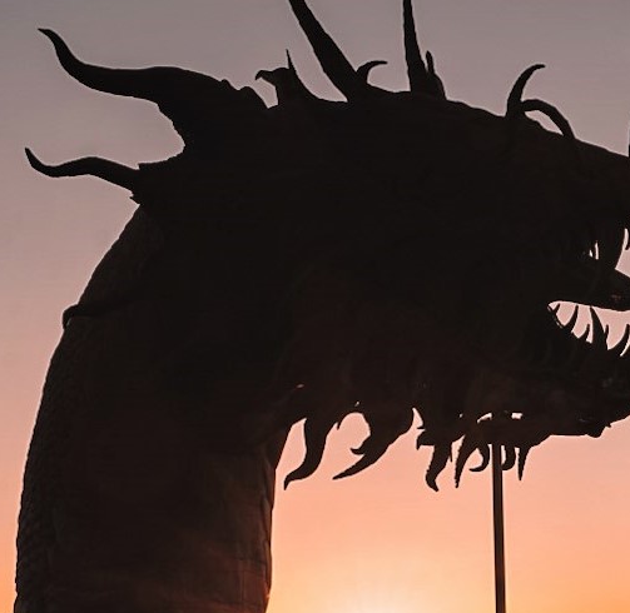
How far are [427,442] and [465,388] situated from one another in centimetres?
50

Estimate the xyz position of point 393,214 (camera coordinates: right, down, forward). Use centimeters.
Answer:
(52, -60, 715)

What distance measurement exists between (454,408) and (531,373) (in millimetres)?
576

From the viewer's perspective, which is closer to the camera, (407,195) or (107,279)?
(407,195)

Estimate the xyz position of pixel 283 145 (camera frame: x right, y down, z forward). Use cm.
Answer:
(-21, -109, 747)

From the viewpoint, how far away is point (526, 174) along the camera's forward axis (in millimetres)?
7195

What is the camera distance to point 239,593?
8.15 metres

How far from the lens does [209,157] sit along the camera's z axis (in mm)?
7522

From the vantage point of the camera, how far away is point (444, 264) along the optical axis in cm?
706

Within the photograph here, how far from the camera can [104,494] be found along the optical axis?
7715mm

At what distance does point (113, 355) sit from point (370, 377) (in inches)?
76.3

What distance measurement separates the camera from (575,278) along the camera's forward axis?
23.5ft

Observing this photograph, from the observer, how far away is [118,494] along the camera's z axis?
7.71 metres

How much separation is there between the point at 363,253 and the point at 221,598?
2833 mm

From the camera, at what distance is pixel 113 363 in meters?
7.91

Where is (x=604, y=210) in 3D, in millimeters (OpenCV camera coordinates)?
(1945, -645, 7213)

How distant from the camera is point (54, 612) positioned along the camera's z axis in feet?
25.1

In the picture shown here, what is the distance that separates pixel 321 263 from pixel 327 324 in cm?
42

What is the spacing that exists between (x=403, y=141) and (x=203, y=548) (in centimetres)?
326
